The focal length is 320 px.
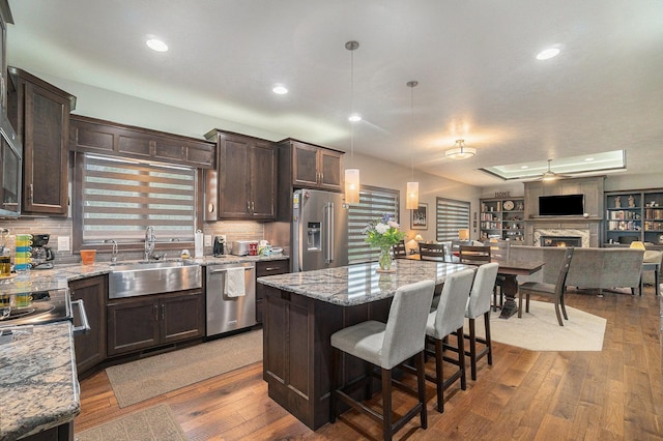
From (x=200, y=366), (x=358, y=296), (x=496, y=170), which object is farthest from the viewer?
(x=496, y=170)

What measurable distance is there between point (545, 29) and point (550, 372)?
2.84 m

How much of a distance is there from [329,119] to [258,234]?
1.93 m

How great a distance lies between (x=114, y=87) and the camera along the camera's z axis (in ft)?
11.0

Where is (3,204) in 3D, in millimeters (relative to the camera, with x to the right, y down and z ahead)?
(-1775, -87, 1710)

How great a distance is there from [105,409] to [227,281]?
5.03 feet

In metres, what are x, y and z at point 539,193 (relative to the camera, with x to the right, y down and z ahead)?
(6.36, -0.84, 9.66)

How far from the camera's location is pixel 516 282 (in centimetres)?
438

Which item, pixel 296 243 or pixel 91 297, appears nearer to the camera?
pixel 91 297

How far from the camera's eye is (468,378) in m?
2.71

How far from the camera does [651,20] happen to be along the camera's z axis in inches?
88.0

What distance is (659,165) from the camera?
713 cm

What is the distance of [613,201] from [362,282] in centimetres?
1017

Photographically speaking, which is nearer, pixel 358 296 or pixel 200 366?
pixel 358 296

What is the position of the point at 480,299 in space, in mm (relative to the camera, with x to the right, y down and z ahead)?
(1260, 671, 2676)

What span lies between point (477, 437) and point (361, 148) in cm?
481

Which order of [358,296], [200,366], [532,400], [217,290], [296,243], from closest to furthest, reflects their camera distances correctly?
[358,296], [532,400], [200,366], [217,290], [296,243]

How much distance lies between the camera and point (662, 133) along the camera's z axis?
190 inches

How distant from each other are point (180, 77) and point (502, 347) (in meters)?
4.35

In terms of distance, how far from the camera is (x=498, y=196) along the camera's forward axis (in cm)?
1088

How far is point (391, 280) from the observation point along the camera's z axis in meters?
2.43

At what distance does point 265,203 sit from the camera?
4332 millimetres
